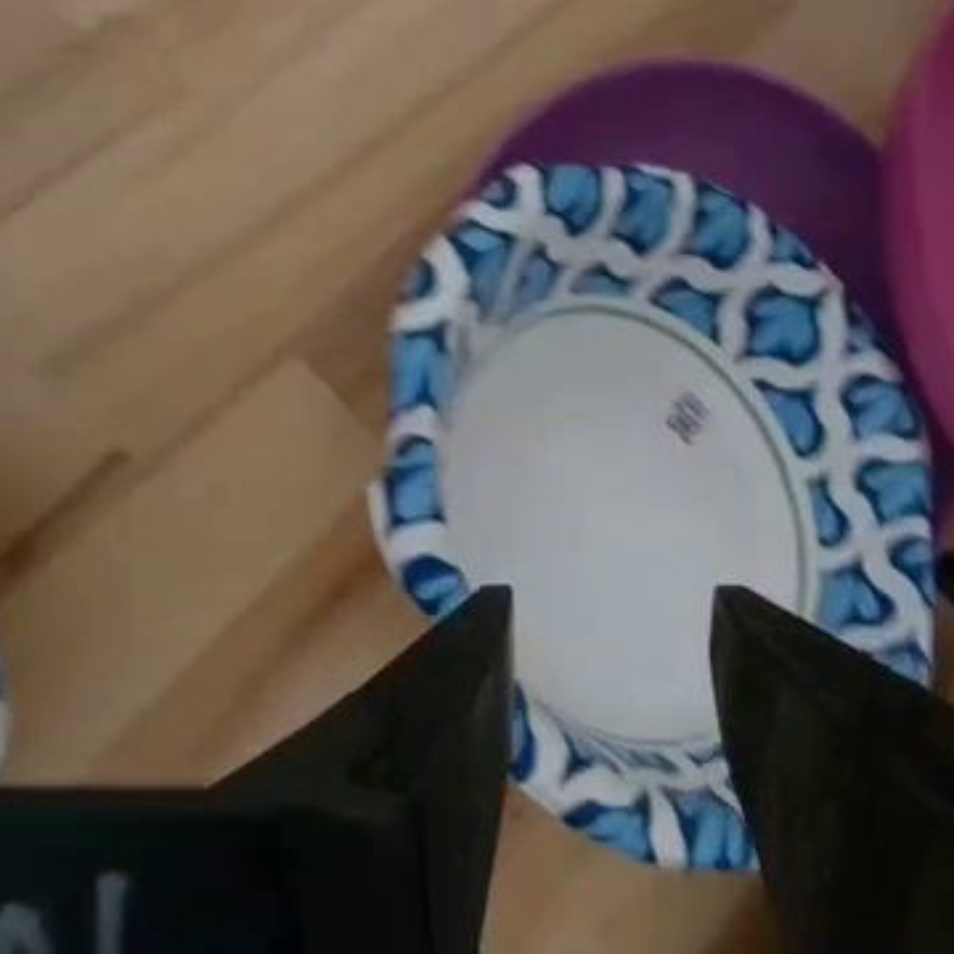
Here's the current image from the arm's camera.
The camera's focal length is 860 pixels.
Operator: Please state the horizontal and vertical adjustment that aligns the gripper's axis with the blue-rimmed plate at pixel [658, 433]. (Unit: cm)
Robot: Right by 2 centimetres, down by 2 centimetres
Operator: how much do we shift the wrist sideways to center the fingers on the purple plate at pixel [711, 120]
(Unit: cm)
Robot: Right by 4 centimetres
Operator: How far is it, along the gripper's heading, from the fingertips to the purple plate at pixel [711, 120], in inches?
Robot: 8 inches
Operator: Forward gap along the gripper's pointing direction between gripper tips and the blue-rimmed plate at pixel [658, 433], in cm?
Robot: 17 centimetres
